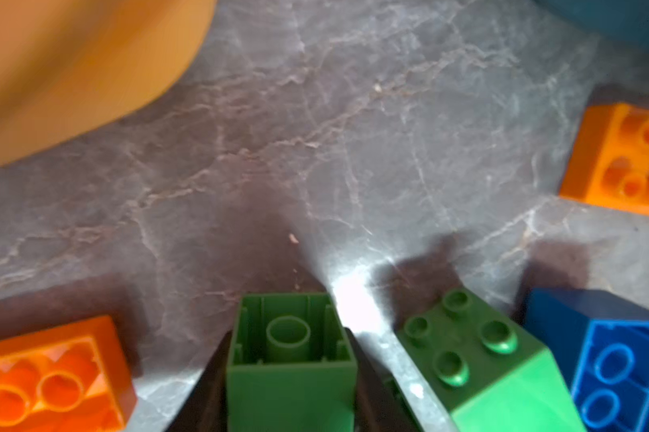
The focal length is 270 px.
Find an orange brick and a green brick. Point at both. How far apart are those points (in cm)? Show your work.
Orange brick: pixel (49, 380), depth ≈ 8.2 cm
Green brick: pixel (490, 370), depth ≈ 7.5 cm
Offset across the image ≈ 12.9 cm
Depth offset = 8.2 - 7.5 = 0.7 cm
Straight-line distance = √(offset across the image² + depth offset²) = √(12.9² + 0.7²) = 12.9 cm
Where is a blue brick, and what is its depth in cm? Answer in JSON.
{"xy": [605, 337], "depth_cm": 8.9}
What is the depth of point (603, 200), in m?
0.091
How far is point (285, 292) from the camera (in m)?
0.096
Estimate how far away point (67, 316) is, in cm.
9.0
